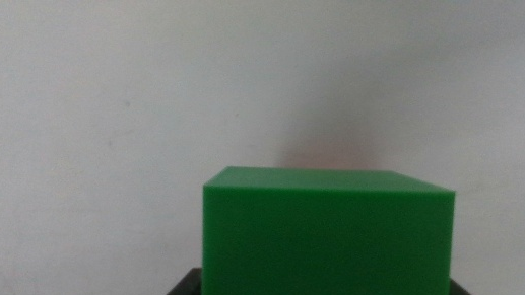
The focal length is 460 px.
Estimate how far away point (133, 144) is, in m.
0.206
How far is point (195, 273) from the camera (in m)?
0.115
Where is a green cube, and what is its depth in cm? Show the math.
Pixel: (326, 266)
Edge pixels: (204, 265), (449, 270)
Size in pixels = sqrt((449 - 204)^2 + (270 - 265)^2) = 245 px
Real size ≈ 5.5 cm
Distance from the camera = focal length * real size / size in pixels = 460 * 5.5 / 245 = 10.3 cm
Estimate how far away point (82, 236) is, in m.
0.213
